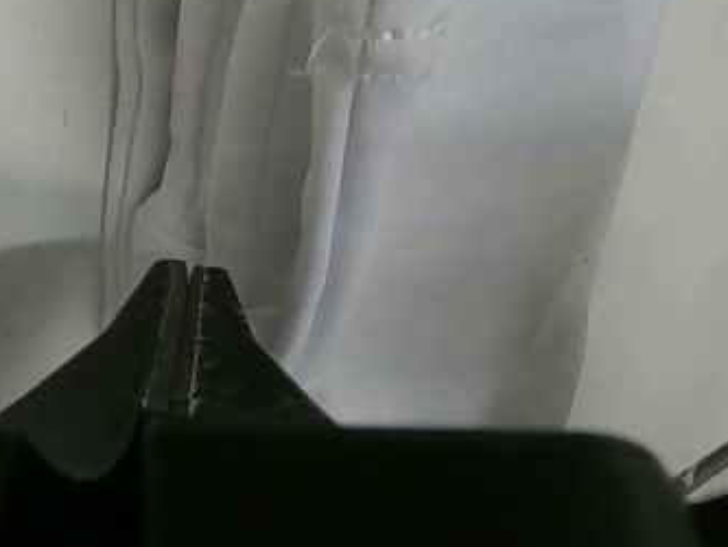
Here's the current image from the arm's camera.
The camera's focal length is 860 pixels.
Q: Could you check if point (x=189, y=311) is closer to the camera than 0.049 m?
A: nope
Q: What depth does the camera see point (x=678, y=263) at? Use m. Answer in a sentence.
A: From the viewpoint of this photo, point (x=678, y=263) is 0.429 m away.
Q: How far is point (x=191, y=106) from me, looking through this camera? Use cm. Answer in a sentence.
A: The z-distance from the camera to point (x=191, y=106) is 15.3 cm.
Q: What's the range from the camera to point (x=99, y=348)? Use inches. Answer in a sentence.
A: From where the picture was taken, point (x=99, y=348) is about 4.0 in away.
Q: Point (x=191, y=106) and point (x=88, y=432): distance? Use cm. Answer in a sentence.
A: As the crow flies, point (x=191, y=106) to point (x=88, y=432) is 8.9 cm.
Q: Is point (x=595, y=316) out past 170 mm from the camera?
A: yep
